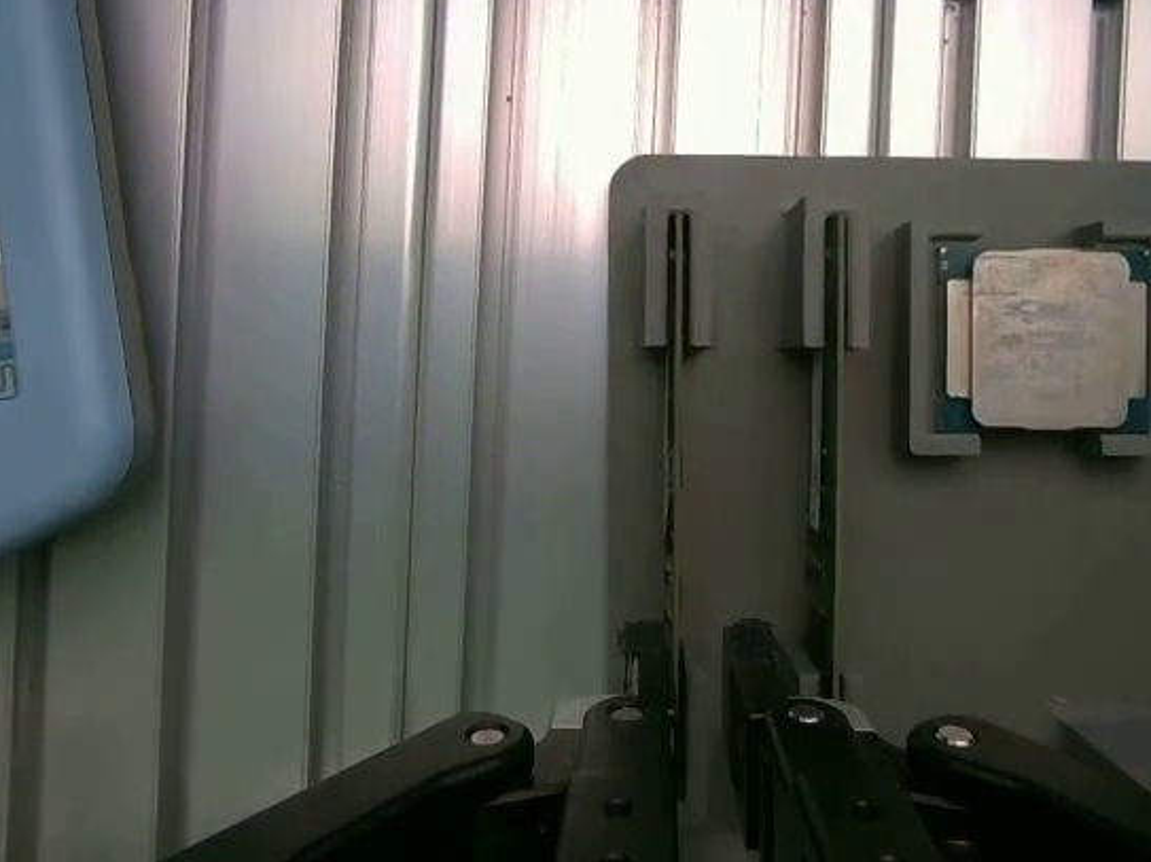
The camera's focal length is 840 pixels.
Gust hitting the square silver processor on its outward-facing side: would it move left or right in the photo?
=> left
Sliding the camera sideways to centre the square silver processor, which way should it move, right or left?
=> right
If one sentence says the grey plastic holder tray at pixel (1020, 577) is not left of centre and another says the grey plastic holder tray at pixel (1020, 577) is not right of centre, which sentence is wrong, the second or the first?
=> the second
